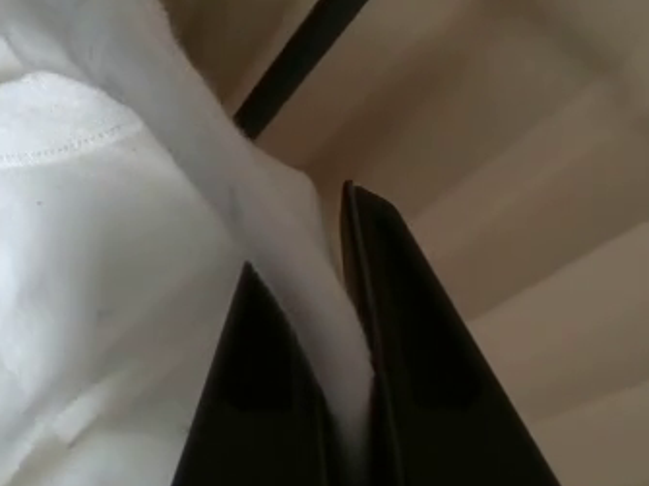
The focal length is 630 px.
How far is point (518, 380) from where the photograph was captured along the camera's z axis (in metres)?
0.807

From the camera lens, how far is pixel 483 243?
2.320ft

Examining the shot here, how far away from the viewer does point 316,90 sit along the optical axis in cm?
66.5

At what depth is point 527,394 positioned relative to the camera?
2.674ft
